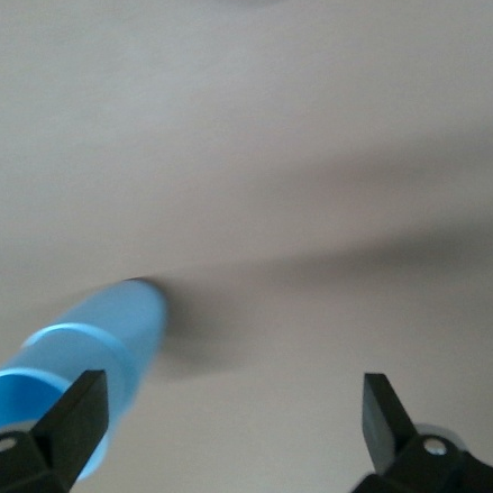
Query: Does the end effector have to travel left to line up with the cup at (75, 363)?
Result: Yes.
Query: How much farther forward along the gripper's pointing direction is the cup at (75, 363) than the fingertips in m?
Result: 0.084m.
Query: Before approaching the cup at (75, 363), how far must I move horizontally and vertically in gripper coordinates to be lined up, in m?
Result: Left by 0.099m / down by 0.030m.
